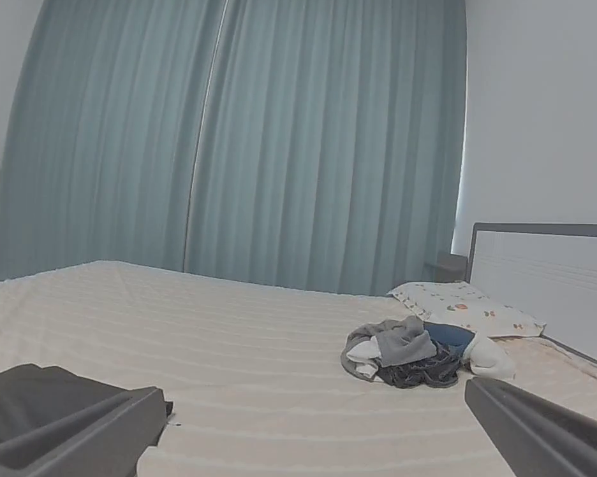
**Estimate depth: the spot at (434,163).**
6.6 feet

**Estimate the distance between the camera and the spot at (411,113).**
6.5 feet

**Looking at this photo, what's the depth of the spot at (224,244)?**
6.7 feet

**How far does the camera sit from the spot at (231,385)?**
2.1 feet

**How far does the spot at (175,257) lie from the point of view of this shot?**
6.8 feet

